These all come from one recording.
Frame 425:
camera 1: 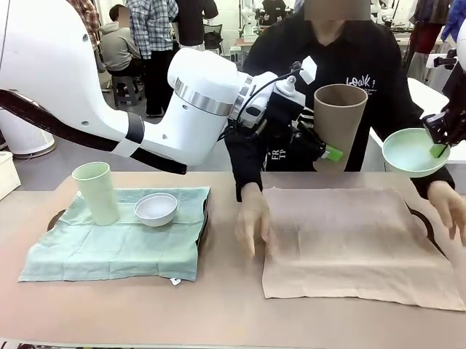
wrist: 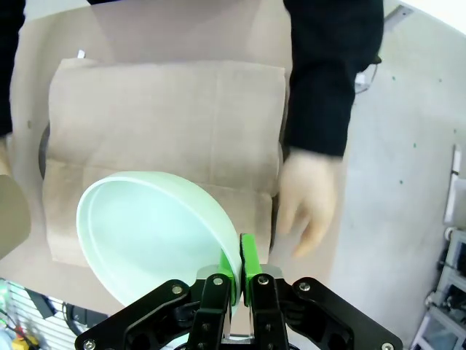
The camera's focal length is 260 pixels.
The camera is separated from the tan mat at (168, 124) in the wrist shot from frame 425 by 15.5 inches.
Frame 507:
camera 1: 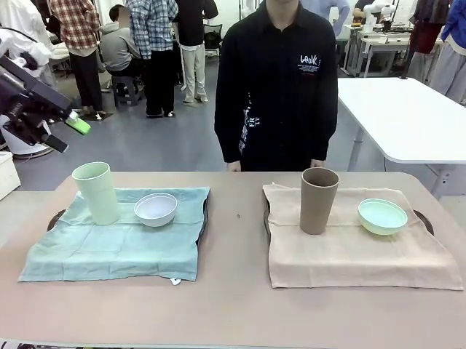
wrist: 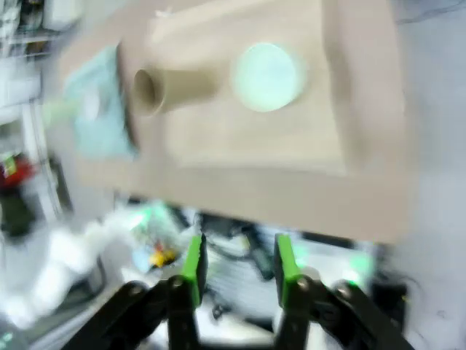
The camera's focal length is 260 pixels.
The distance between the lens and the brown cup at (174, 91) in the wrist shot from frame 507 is 16.5 inches.
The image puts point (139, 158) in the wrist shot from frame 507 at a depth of 29.4 inches.
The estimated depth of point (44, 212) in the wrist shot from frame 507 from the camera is 135.7 inches.
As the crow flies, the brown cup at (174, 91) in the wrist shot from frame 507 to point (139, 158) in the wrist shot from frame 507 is 15.2 inches.
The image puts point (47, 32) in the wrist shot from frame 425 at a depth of 14.8 inches.
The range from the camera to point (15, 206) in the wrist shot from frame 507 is 113.4 inches.
